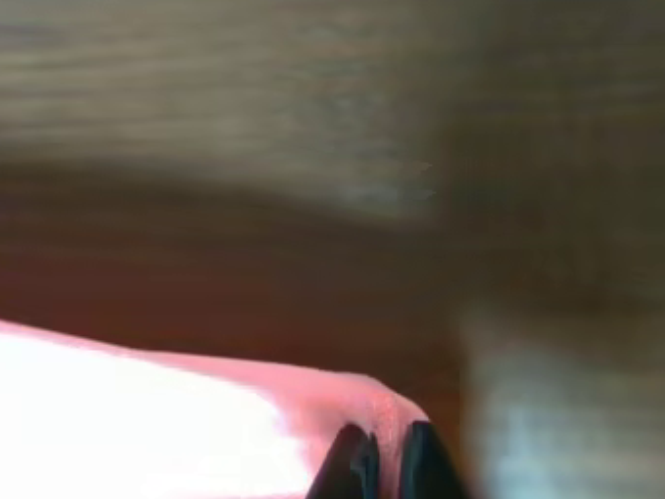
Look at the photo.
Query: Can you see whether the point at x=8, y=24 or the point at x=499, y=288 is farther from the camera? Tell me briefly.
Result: Probably the point at x=8, y=24.
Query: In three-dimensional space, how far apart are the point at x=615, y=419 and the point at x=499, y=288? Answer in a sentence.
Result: My estimate is 33 mm.
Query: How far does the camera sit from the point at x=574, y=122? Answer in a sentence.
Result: It's roughly 116 mm from the lens.
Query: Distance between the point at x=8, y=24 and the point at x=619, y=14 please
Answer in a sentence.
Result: That's roughly 131 mm.
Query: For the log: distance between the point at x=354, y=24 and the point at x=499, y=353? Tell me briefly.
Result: Just about 71 mm.
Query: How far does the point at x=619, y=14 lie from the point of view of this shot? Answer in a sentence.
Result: The point at x=619, y=14 sits about 112 mm away.
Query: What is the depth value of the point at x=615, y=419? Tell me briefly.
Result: 118 mm from the camera.
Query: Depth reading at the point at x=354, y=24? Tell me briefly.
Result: Somewhere near 126 mm.
